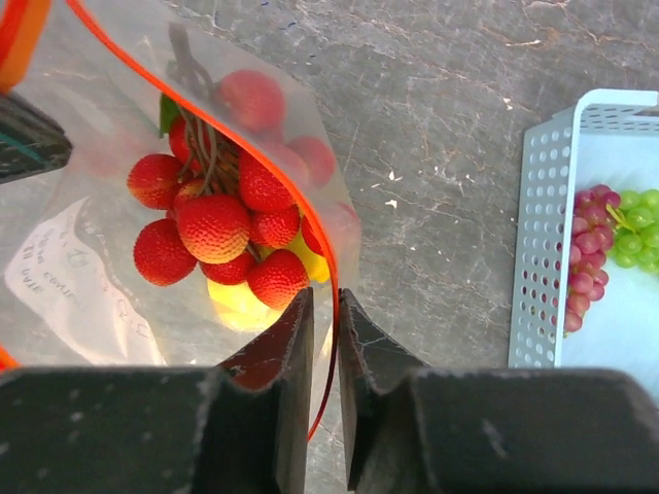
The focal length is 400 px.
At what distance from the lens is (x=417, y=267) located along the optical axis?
1.235 ft

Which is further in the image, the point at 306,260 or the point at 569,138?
the point at 569,138

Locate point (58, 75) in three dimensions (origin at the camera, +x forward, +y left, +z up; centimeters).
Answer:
(32.8, 22.4, 14.3)

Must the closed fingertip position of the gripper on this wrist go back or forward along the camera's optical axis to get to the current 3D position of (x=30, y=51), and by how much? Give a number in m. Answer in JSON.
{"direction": "back", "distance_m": 0.042}

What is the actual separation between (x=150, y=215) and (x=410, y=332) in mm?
258

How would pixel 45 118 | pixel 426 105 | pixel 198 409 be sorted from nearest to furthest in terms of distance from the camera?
pixel 198 409, pixel 45 118, pixel 426 105

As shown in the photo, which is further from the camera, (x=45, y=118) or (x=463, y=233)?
(x=463, y=233)

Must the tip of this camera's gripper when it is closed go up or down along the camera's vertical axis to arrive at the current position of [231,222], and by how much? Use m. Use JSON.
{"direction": "up", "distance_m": 0.030}

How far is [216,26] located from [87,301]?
0.261 metres

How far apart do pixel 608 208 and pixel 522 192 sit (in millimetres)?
72

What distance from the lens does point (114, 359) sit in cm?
35.5

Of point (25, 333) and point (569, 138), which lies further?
point (25, 333)

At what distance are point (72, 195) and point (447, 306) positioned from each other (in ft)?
1.145

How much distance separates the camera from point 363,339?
0.096 m

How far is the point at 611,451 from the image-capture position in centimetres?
3.0

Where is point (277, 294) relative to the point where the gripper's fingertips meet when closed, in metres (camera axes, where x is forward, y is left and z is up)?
(0.100, 0.030, -0.012)

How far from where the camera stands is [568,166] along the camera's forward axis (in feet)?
0.991

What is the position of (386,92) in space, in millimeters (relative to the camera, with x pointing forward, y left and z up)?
(357, -51, 139)

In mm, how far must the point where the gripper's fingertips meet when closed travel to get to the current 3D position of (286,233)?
97

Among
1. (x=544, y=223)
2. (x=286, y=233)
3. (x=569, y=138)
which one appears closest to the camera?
(x=286, y=233)

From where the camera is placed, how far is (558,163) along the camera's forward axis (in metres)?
0.314

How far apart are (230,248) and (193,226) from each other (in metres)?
0.022

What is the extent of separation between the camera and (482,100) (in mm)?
367

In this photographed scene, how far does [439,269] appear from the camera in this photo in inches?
14.91

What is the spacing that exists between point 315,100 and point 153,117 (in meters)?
0.138

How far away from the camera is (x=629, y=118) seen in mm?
328

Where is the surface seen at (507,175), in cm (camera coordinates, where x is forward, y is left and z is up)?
(37.6, -16.7, 6.9)
